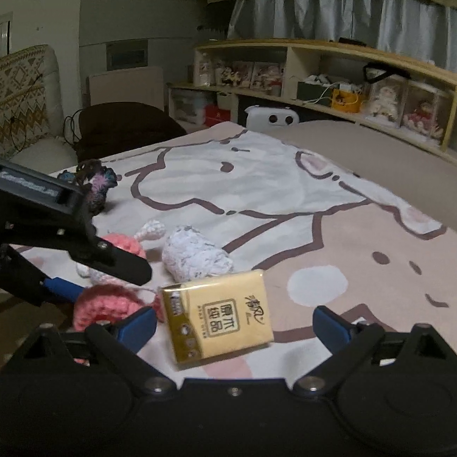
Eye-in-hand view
Tell me which of the gold tissue packet seen at (219, 318) and the dark chair seen at (119, 127) is more distant from the lens.
dark chair
Not the length, the width: how wide is the gold tissue packet seen at (219, 318)? Give it in m.
0.069
